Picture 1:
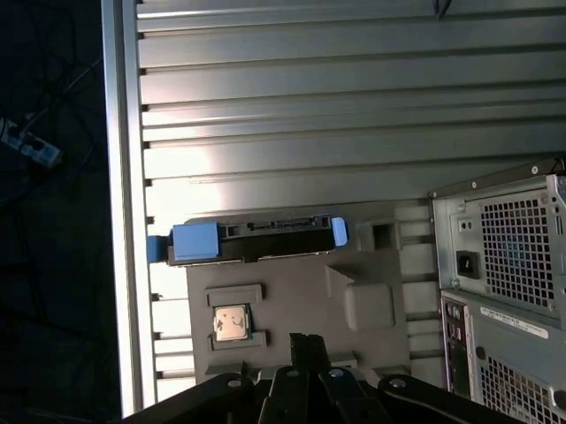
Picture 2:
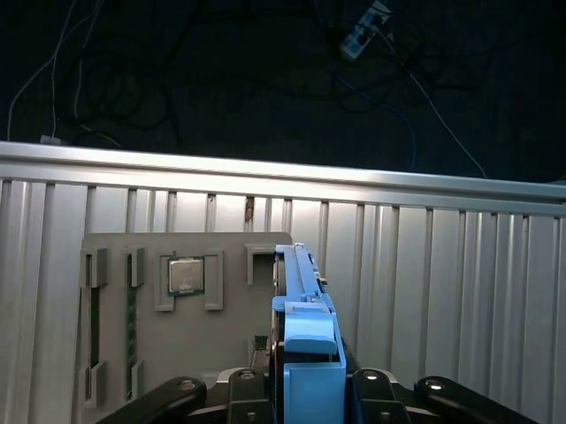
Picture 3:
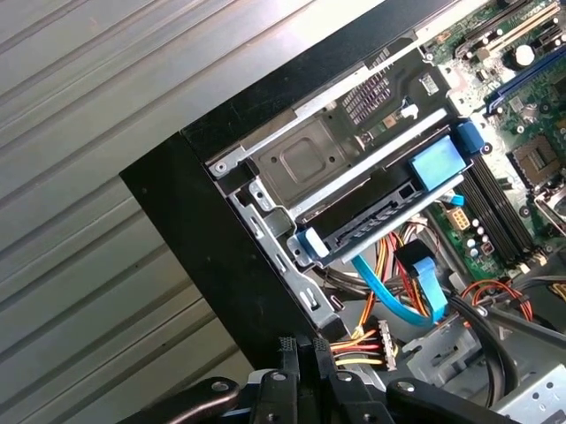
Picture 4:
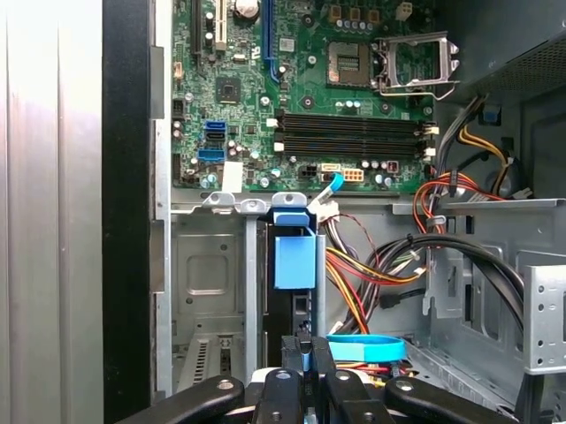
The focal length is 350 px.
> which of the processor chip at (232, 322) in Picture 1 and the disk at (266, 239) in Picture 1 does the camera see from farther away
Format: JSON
{"estimate": "processor chip"}
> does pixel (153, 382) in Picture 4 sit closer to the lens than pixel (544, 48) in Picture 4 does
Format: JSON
{"estimate": true}
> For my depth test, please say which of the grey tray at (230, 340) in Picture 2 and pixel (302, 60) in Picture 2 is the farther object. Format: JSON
{"estimate": "pixel (302, 60) in Picture 2"}
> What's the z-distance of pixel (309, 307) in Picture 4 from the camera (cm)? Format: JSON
{"estimate_cm": 18.1}
